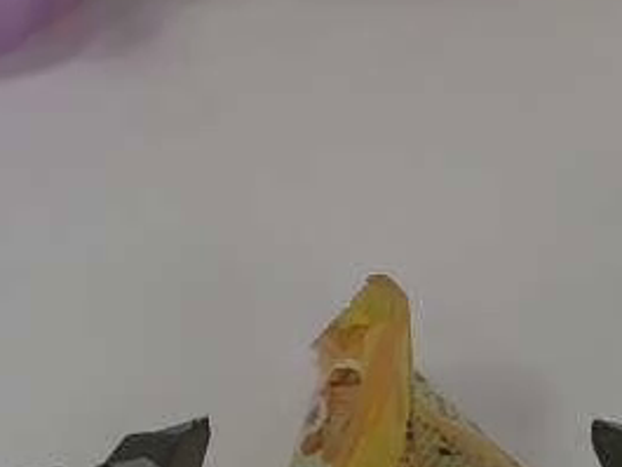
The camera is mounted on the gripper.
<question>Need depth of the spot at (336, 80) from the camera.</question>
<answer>17.0 in.</answer>
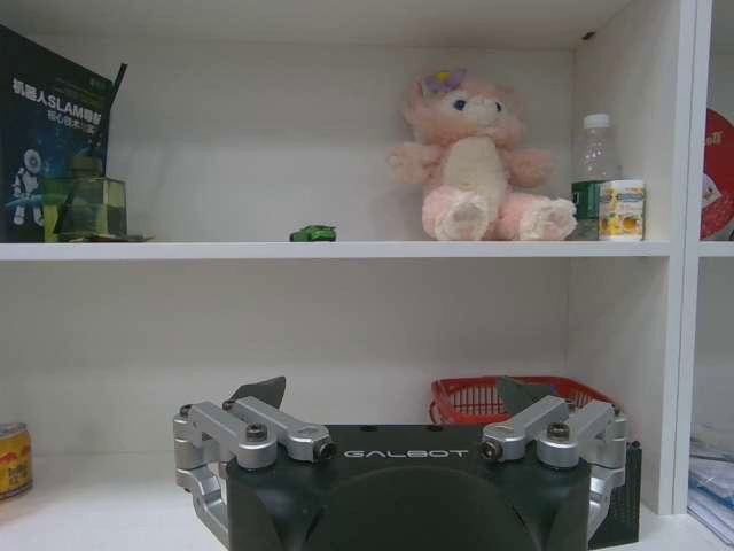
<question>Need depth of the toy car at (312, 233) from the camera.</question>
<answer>23.7 in.</answer>
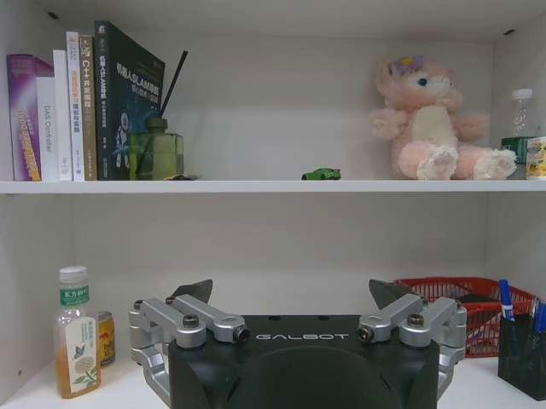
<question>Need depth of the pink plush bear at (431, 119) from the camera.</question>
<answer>26.2 in.</answer>
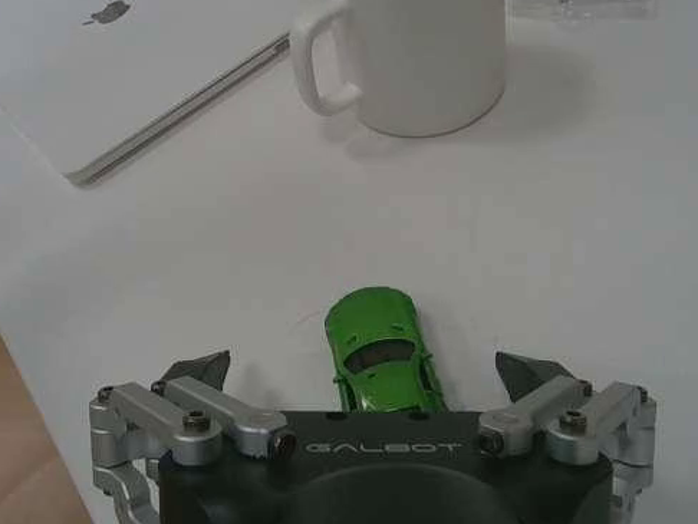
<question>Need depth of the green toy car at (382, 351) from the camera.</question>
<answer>8.6 in.</answer>
